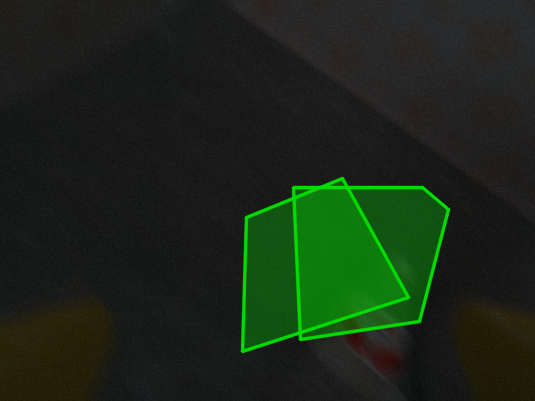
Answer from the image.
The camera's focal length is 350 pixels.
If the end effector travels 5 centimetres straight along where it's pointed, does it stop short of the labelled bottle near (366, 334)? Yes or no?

yes

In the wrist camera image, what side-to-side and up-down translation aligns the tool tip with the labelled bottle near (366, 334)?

right by 6.8 centimetres, then down by 15.1 centimetres

